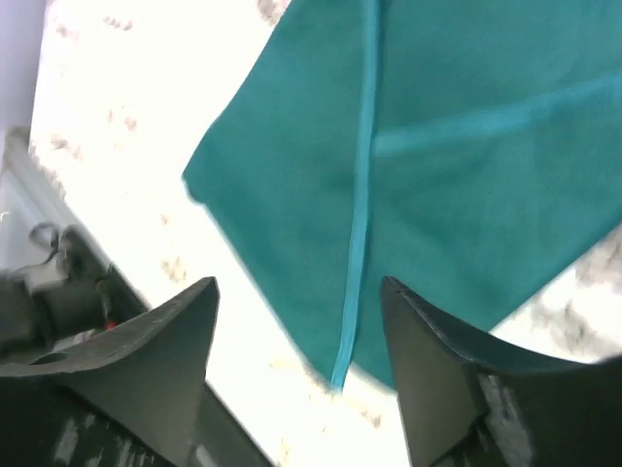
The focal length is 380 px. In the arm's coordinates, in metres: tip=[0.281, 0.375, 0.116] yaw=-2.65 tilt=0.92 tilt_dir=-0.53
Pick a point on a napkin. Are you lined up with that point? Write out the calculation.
Napkin: at (457, 146)
Spot straight below the gripper: (393, 250)
Offset right in the picture ≈ 0.035 m
Offset up in the picture ≈ 0.059 m
Picture right, in the arm's axes = (cos(yaw), sin(yaw)) = (cos(-2.65), sin(-2.65)) = (-0.882, -0.472)
Picture up, in the arm's axes = (-sin(yaw), cos(yaw)) = (0.472, -0.882)
Move = offset right × picture right + offset up × picture up = 0.035 × (-0.882, -0.472) + 0.059 × (0.472, -0.882) = (-0.003, -0.069) m
New position = tip + move = (0.281, 0.375) + (-0.003, -0.069) = (0.278, 0.306) m
Length of the move = √((-0.003)² + (-0.069)²) = 0.069 m
Lined up (within 0.02 m)? 0.069 ≥ 0.02, so no
